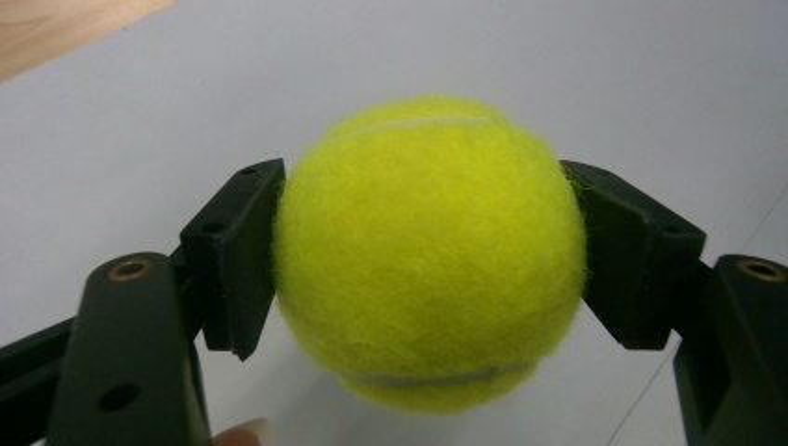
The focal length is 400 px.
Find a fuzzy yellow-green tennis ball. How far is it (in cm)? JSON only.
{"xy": [430, 238], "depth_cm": 7.5}
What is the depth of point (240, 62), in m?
0.209
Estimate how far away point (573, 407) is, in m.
0.163
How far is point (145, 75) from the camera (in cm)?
20.0
